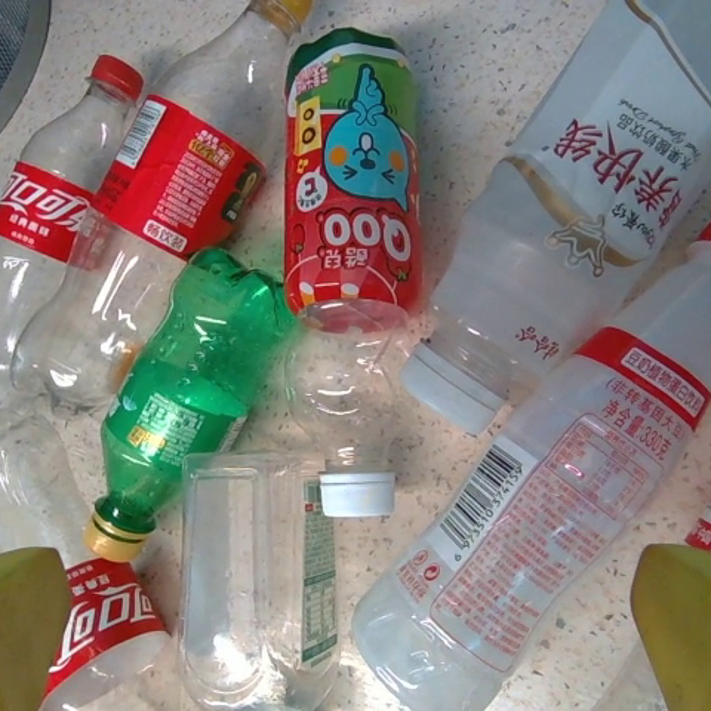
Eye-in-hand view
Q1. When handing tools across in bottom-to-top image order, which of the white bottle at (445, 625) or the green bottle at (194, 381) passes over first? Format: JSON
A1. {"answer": "the white bottle"}

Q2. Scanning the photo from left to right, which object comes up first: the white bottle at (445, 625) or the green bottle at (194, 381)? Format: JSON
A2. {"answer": "the green bottle"}

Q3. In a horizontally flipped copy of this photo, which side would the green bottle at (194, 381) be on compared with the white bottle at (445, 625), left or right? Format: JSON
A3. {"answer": "right"}

